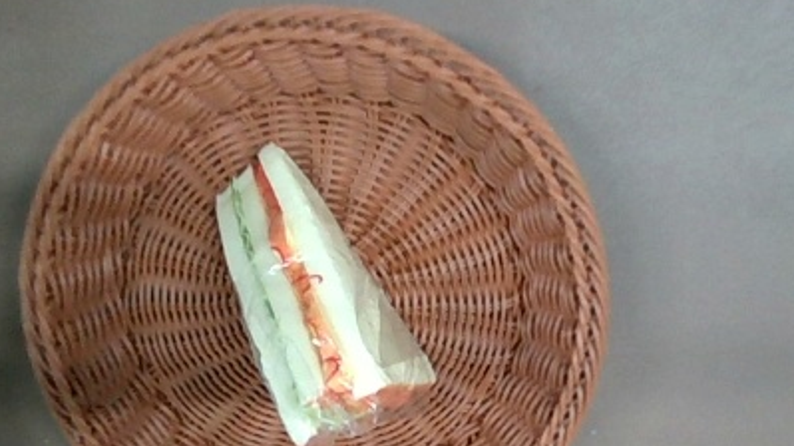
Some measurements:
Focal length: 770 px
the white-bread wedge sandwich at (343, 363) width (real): 5.8 cm.
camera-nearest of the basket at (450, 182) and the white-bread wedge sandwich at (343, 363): The white-bread wedge sandwich.
